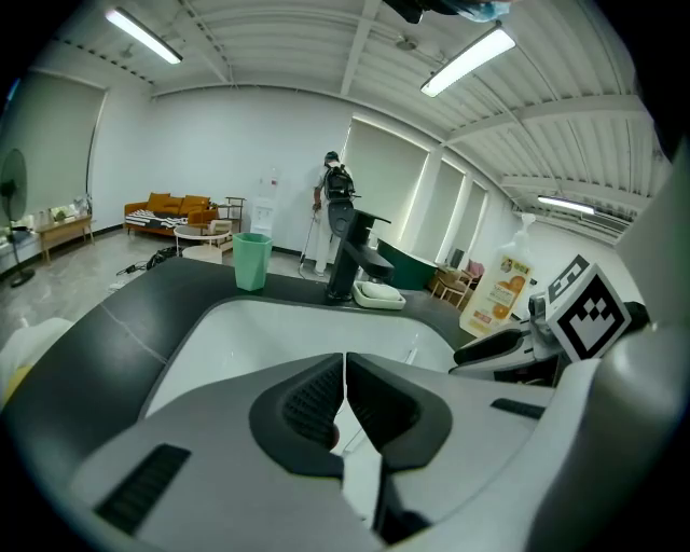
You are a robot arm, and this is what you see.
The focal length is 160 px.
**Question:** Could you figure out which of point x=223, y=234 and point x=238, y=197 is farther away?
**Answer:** point x=238, y=197

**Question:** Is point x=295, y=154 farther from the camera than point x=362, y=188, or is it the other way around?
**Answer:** point x=362, y=188

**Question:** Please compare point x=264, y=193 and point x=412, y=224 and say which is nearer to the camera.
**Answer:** point x=264, y=193

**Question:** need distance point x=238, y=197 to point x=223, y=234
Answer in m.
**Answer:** 1.29 meters

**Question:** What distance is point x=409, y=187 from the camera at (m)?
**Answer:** 2.83 meters

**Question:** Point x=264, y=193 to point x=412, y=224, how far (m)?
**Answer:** 2.68 meters

